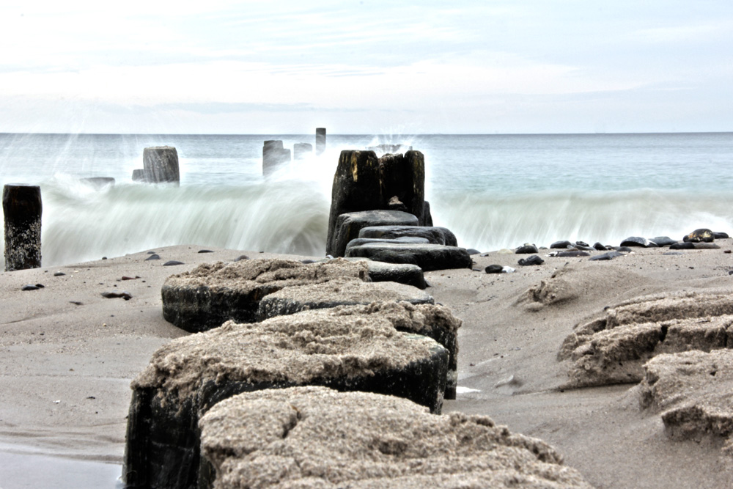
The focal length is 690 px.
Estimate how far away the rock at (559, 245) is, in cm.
864.8
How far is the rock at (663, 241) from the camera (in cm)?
877.0
